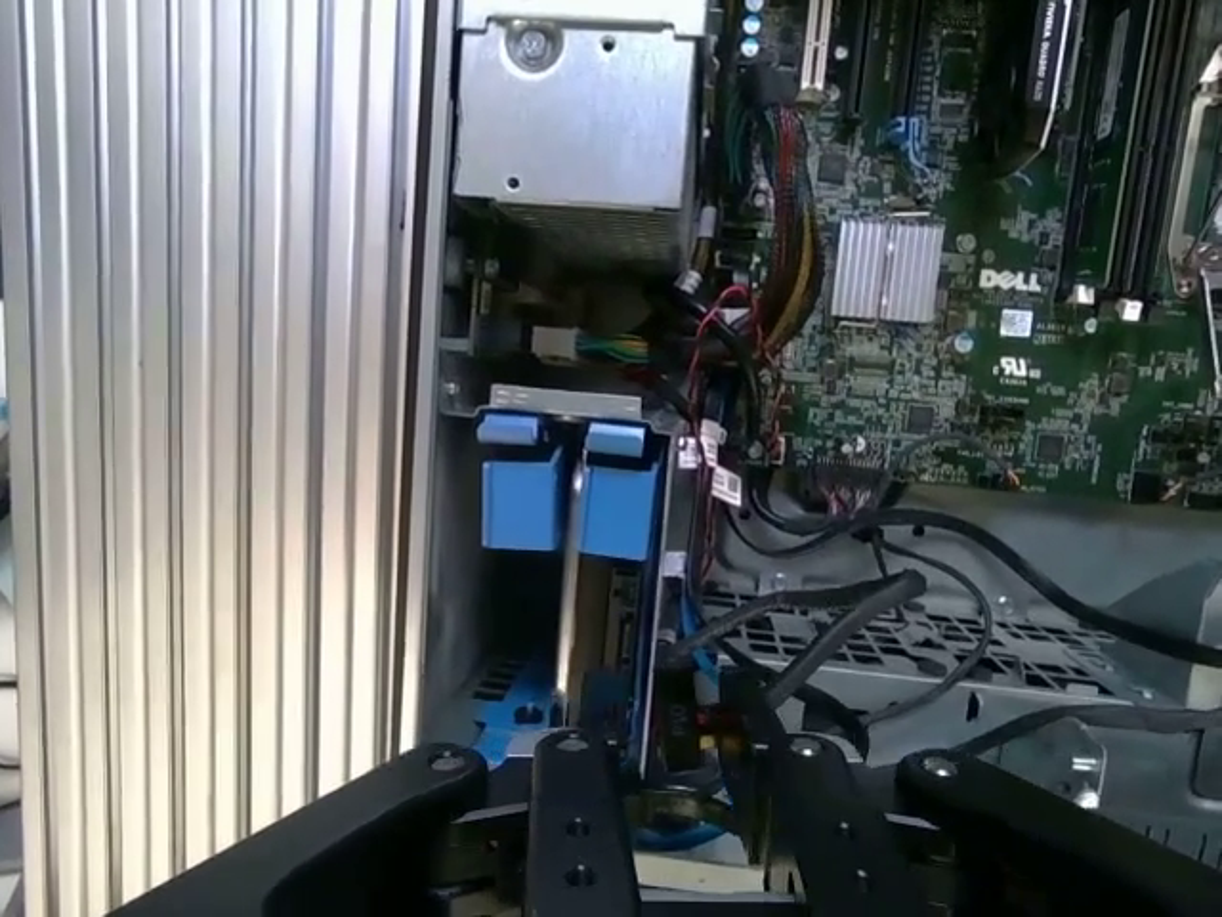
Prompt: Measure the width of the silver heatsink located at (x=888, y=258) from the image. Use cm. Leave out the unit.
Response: 4.3

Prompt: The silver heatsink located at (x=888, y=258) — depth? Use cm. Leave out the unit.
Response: 32.6

